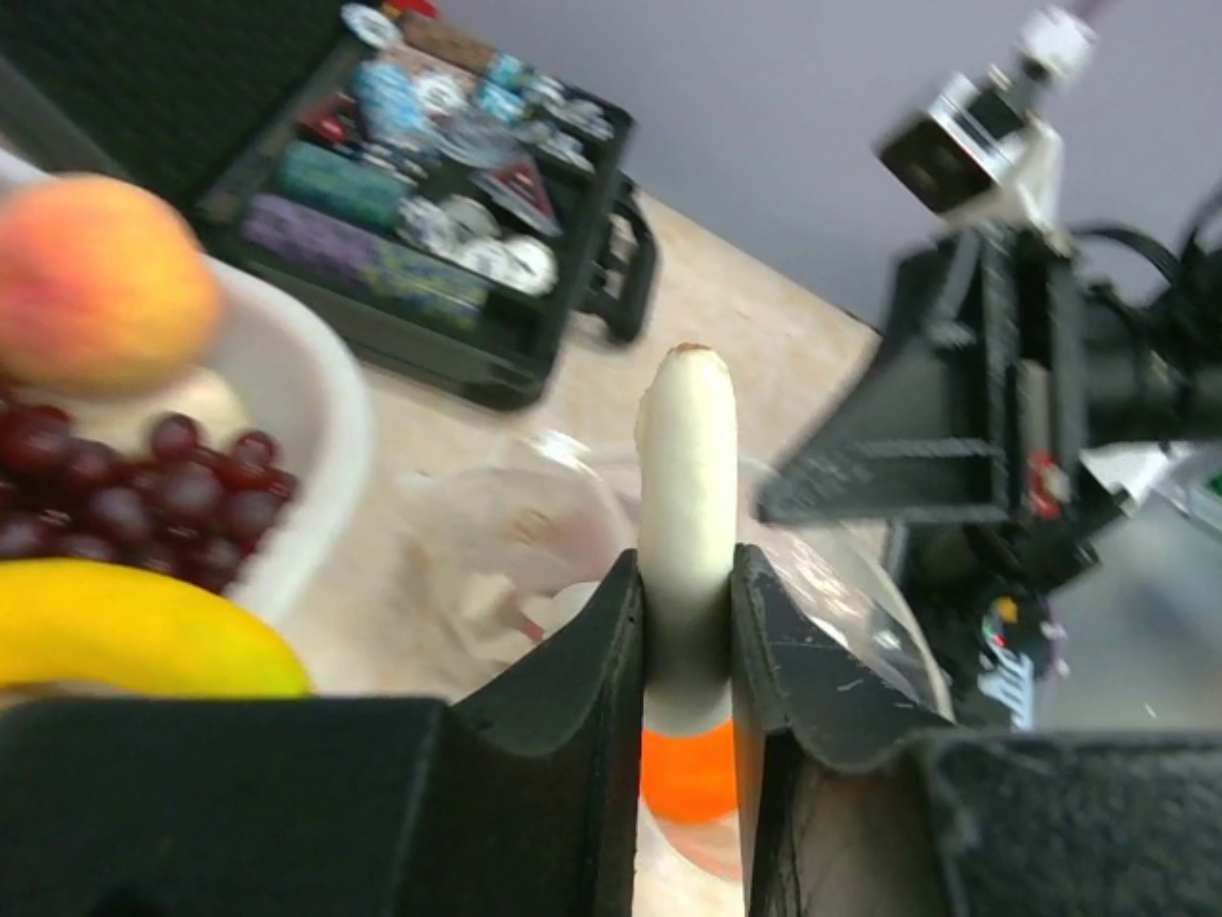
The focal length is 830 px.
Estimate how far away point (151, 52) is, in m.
0.478
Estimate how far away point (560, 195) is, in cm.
62.3
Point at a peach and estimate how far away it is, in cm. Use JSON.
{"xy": [86, 268], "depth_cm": 27.7}
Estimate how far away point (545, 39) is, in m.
0.726
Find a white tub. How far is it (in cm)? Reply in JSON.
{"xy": [283, 362], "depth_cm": 34.3}
